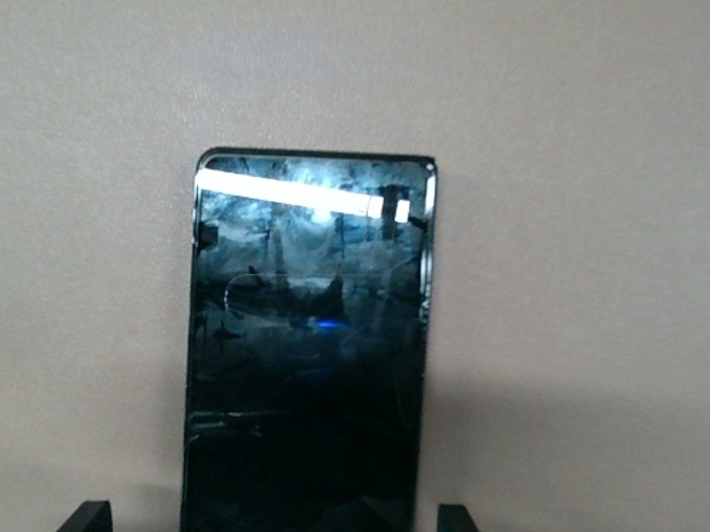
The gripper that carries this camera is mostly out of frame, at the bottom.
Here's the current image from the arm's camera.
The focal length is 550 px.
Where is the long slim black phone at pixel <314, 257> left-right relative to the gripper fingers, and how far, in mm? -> right: 10
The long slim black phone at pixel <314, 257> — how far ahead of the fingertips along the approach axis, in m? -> 0.009
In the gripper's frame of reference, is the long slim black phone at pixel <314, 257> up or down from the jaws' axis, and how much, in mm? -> up: 77
